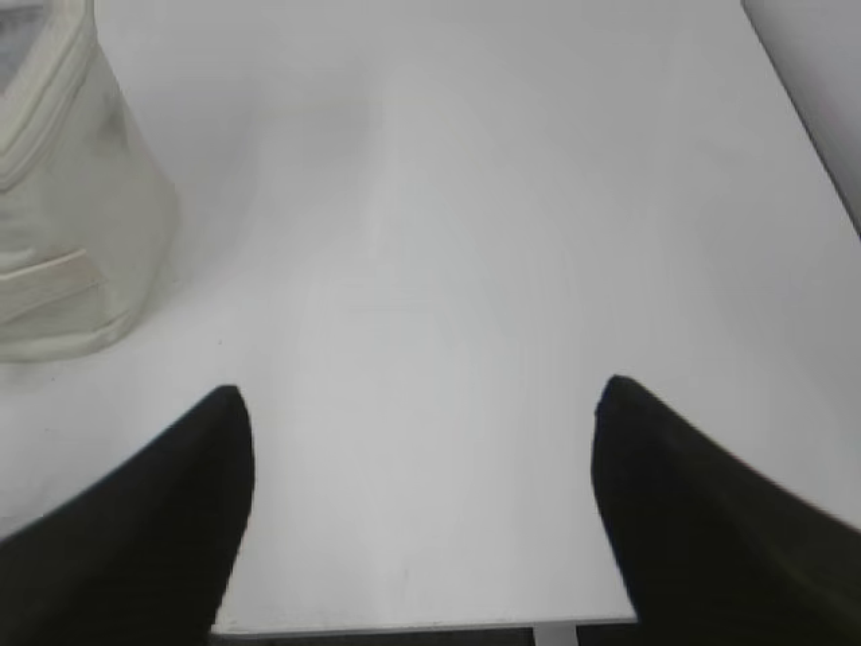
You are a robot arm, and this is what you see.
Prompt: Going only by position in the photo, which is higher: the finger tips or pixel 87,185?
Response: Pixel 87,185.

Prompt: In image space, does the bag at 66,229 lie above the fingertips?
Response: Yes.

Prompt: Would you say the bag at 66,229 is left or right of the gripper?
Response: Left.

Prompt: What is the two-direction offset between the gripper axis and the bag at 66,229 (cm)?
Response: Left 16.2 centimeters / down 2.5 centimeters.

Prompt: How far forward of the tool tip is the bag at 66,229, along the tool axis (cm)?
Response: ~19.7 centimeters.

